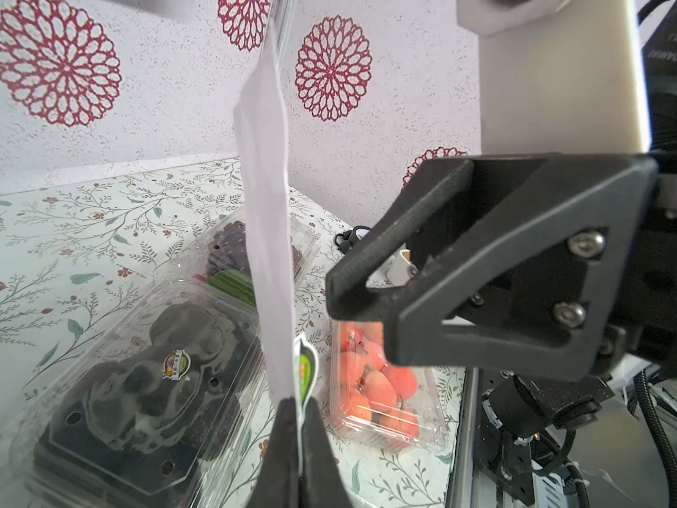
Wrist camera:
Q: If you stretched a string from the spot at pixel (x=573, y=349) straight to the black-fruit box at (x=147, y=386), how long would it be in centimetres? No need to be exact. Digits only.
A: 26
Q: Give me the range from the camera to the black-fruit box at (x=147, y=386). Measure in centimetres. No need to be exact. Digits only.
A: 21
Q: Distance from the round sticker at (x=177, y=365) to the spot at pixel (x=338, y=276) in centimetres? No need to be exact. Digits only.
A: 20
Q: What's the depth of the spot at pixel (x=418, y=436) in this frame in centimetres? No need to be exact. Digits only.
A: 33
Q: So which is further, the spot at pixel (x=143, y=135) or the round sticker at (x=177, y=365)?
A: spot at pixel (x=143, y=135)
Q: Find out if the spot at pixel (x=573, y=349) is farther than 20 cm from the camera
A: no
